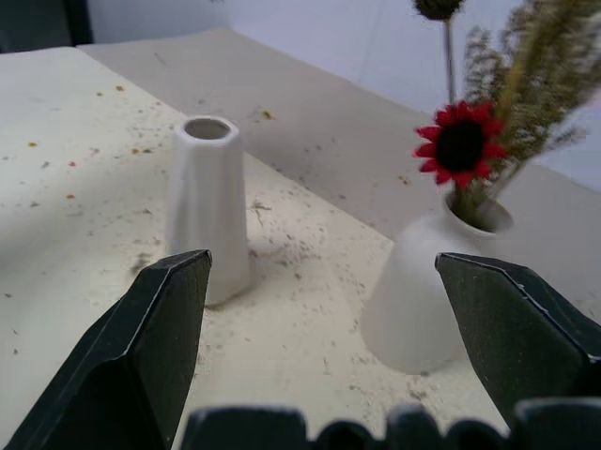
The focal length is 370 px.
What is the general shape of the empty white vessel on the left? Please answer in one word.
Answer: Cylindrical
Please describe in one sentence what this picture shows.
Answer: The picture shows two white vases on a pale, debris-strewn surface, one empty and the other holding a red flower and dried stems, with dark gripper fingers in the foreground.
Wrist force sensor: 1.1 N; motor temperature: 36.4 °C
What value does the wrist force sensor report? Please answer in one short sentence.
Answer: The wrist force sensor reports 1.1 N.
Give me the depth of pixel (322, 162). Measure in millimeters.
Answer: about 513mm
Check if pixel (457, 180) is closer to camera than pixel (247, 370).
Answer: yes
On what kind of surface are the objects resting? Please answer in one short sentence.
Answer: They are resting on a pale surface scattered with small bits of debris.
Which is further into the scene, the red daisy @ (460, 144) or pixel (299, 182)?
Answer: pixel (299, 182)
